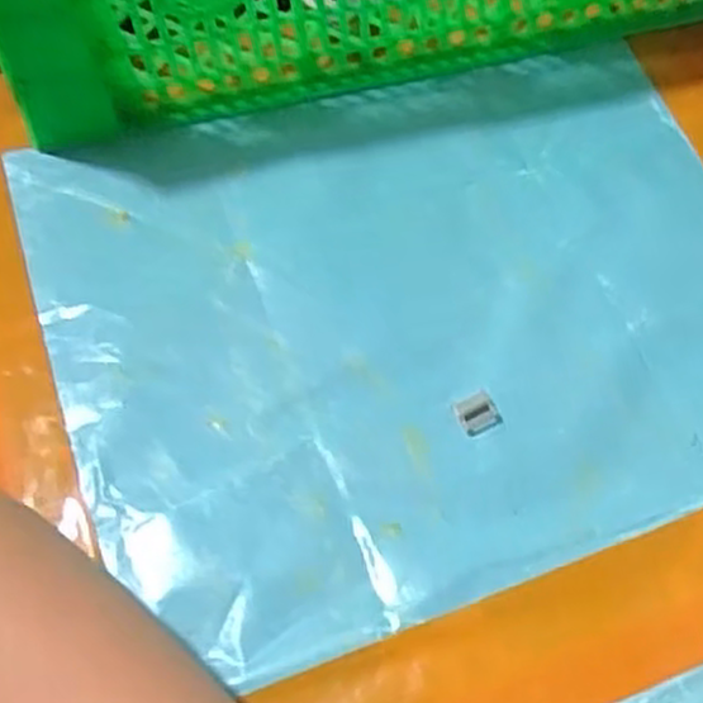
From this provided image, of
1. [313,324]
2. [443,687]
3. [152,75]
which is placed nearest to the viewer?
[443,687]

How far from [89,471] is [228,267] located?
3.37 inches

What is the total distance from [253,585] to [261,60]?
20.2 centimetres

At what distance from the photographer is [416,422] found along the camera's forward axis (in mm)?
312

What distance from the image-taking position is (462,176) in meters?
0.365

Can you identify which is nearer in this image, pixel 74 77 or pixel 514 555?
pixel 514 555

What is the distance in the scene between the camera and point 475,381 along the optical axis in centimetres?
31.9

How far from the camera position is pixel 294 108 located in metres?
0.389

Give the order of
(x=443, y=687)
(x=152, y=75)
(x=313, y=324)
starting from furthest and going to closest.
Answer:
(x=152, y=75)
(x=313, y=324)
(x=443, y=687)

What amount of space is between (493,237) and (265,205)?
0.083m

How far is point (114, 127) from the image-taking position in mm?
385

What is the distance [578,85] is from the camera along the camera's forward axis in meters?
0.392

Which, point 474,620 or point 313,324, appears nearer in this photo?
point 474,620

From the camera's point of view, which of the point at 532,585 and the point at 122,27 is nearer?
the point at 532,585

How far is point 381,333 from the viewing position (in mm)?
333

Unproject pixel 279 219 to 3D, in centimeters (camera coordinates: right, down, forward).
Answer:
(-2.5, -4.6, 35.8)

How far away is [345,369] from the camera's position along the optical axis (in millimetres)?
326

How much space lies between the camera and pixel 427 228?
352mm

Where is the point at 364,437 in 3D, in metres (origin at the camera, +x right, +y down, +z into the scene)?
(0.004, 0.027, 0.311)

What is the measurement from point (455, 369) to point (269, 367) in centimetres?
6.1

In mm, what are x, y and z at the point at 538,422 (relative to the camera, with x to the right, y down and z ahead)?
(60, 23, 309)

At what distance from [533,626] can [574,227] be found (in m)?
0.147

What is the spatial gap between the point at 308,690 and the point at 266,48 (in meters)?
0.236
